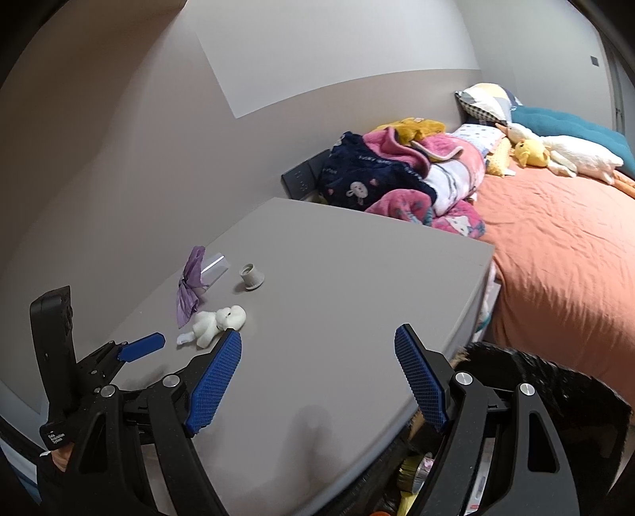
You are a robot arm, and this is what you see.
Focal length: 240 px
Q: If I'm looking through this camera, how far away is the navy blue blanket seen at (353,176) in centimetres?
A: 52.5
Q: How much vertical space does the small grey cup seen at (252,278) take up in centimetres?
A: 2.4
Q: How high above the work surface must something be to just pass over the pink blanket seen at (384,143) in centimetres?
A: 5.5
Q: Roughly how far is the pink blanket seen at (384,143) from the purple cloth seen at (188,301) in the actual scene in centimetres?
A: 52.3
